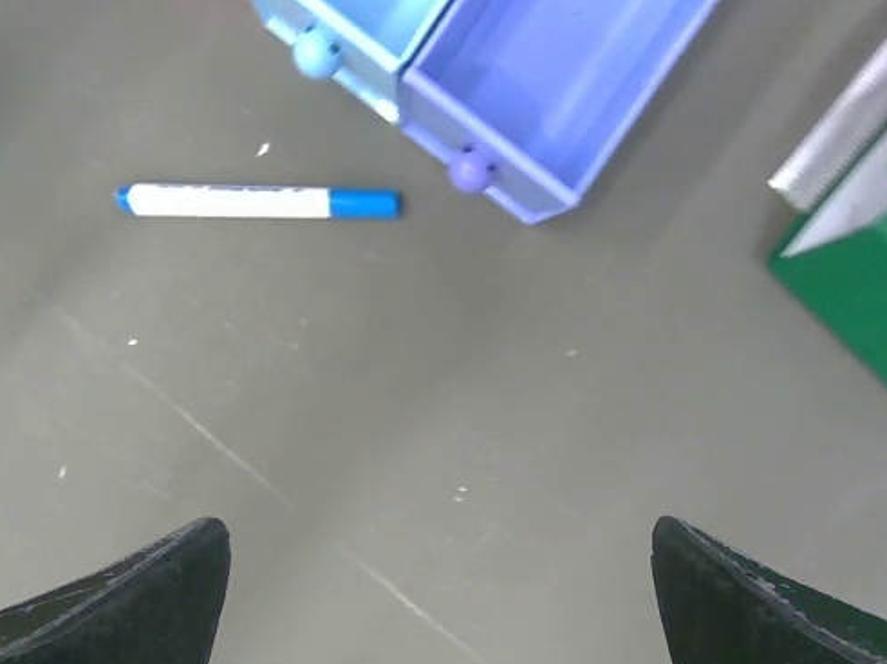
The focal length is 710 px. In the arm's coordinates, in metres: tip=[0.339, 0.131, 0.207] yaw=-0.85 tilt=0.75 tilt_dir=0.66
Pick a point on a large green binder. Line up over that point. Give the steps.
Large green binder: at (873, 260)
Spot straight below the gripper: (421, 431)
Offset right in the picture ≈ 0.174 m
Offset up in the picture ≈ 0.075 m
Picture right, in the arm's axes = (cos(yaw), sin(yaw)) = (cos(-0.85), sin(-0.85)) = (0.660, -0.751)
Picture up, in the arm's axes = (-sin(yaw), cos(yaw)) = (0.751, 0.660)
Move = offset right * picture right + offset up * picture up = 0.174 * (0.660, -0.751) + 0.075 * (0.751, 0.660) = (0.171, -0.081) m
New position = tip + move = (0.339, 0.131) + (0.171, -0.081) = (0.510, 0.050) m
Distance to move = sqrt(0.171^2 + (-0.081)^2) = 0.189 m
Lined up to begin with (within 0.02 m)? 0.189 >= 0.02, so no
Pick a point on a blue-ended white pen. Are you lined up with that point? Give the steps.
Blue-ended white pen: at (150, 201)
Spot straight below the gripper: (421, 431)
Offset right in the picture ≈ -0.120 m
Offset up in the picture ≈ 0.103 m
Picture right, in the arm's axes = (cos(yaw), sin(yaw)) = (cos(-0.85), sin(-0.85)) = (0.660, -0.751)
Picture up, in the arm's axes = (-sin(yaw), cos(yaw)) = (0.751, 0.660)
Move = offset right * picture right + offset up * picture up = -0.120 * (0.660, -0.751) + 0.103 * (0.751, 0.660) = (-0.002, 0.158) m
New position = tip + move = (0.339, 0.131) + (-0.002, 0.158) = (0.337, 0.289) m
Distance to move = sqrt((-0.002)^2 + 0.158^2) = 0.158 m
Lined up (within 0.02 m)? 0.158 >= 0.02, so no
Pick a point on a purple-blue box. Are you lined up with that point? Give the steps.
Purple-blue box: at (522, 89)
Spot straight below the gripper: (421, 431)
Offset right in the picture ≈ 0.044 m
Offset up in the picture ≈ 0.154 m
Picture right, in the arm's axes = (cos(yaw), sin(yaw)) = (cos(-0.85), sin(-0.85)) = (0.660, -0.751)
Picture up, in the arm's axes = (-sin(yaw), cos(yaw)) = (0.751, 0.660)
Move = offset right * picture right + offset up * picture up = 0.044 * (0.660, -0.751) + 0.154 * (0.751, 0.660) = (0.145, 0.069) m
New position = tip + move = (0.339, 0.131) + (0.145, 0.069) = (0.484, 0.200) m
Distance to move = sqrt(0.145^2 + 0.069^2) = 0.161 m
Lined up (within 0.02 m)? 0.161 >= 0.02, so no
